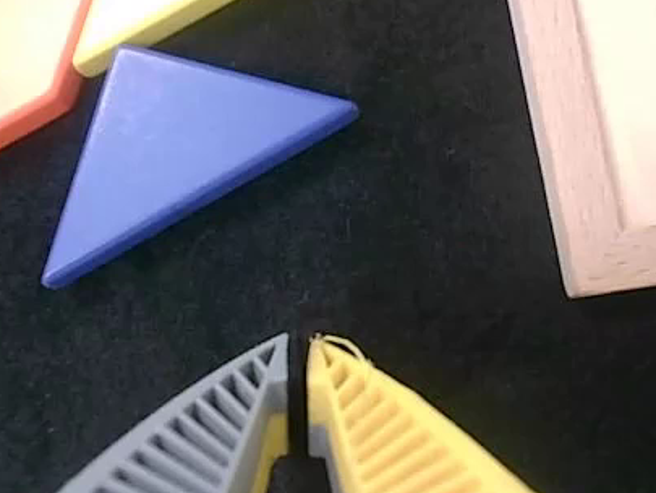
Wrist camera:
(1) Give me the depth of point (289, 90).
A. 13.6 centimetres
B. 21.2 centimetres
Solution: A. 13.6 centimetres
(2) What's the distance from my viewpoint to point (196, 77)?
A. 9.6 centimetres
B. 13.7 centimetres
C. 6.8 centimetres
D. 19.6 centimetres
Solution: B. 13.7 centimetres
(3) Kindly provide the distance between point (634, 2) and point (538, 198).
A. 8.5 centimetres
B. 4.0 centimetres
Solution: B. 4.0 centimetres
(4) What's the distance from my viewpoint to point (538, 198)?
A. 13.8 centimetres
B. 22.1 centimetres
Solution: A. 13.8 centimetres
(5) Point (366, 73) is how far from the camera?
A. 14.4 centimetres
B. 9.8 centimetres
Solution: A. 14.4 centimetres
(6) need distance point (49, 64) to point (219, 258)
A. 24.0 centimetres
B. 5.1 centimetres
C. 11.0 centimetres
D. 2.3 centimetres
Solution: B. 5.1 centimetres
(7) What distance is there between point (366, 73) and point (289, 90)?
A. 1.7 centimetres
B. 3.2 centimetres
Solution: A. 1.7 centimetres
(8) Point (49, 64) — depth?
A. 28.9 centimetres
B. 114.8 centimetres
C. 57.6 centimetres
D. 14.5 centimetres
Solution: D. 14.5 centimetres
